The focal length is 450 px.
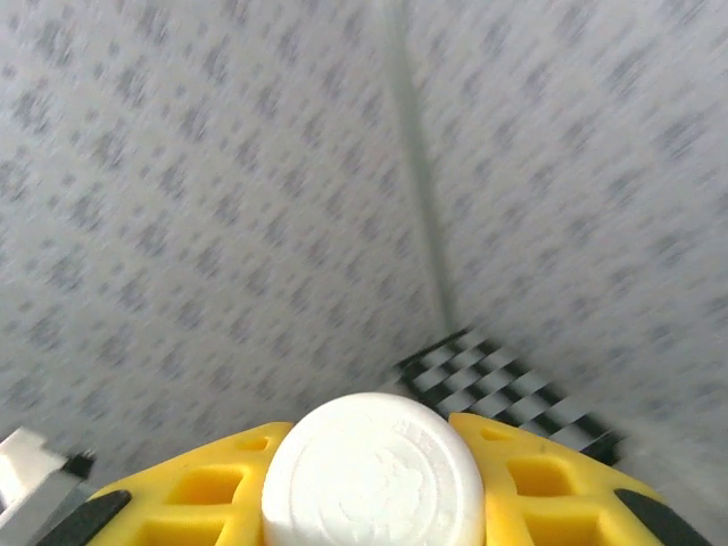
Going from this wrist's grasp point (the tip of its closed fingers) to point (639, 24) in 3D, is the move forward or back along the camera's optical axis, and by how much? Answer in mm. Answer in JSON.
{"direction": "forward", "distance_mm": 356}

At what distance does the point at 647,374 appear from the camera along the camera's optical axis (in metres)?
0.622

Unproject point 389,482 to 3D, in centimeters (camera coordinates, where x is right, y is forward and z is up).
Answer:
(0.3, 6.2, -2.9)

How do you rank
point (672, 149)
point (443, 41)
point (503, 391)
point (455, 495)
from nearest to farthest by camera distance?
point (455, 495), point (672, 149), point (443, 41), point (503, 391)

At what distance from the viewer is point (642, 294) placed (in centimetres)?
57.6

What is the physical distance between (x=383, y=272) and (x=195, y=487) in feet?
2.644

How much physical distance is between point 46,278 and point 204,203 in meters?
0.226

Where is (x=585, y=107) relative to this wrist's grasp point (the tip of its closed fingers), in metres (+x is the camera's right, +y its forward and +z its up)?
(0.264, 0.439, 0.236)

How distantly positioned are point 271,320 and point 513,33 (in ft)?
1.848

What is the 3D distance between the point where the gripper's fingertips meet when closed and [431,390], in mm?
707

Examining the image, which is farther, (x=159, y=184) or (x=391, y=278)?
(x=391, y=278)

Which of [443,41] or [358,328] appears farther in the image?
[358,328]

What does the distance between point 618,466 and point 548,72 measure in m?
0.537

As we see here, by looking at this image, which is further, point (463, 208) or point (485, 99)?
point (463, 208)

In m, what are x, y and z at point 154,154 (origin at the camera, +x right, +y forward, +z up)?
(-0.290, 0.605, 0.164)

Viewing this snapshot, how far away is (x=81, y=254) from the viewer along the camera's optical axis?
1.937 feet

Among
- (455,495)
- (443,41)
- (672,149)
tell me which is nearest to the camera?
(455,495)

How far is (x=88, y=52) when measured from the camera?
539mm

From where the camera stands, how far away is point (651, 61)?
455mm

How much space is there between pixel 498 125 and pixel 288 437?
2.185 ft

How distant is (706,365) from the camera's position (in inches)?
21.44

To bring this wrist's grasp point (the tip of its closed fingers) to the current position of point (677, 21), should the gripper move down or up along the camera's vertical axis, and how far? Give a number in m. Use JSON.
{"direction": "up", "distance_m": 0.279}

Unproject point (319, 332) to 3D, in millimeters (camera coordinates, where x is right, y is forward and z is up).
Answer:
(-86, 826, -110)

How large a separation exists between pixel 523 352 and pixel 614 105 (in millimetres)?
473

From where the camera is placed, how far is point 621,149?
51.8cm

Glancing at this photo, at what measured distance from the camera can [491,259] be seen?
797 mm

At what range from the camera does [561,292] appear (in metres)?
0.691
